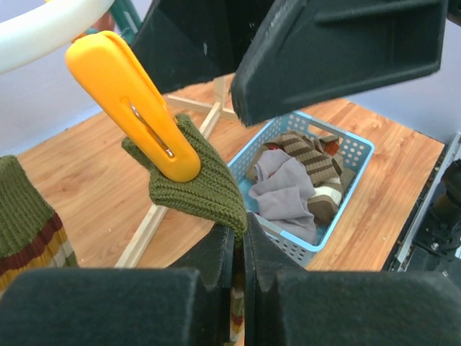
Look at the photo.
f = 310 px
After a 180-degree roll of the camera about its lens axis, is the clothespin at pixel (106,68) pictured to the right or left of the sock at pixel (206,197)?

right

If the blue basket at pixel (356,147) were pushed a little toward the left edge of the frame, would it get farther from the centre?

no

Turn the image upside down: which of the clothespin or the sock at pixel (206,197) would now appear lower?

the clothespin

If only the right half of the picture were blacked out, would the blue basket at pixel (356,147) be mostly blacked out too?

yes

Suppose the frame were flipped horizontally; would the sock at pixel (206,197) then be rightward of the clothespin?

no

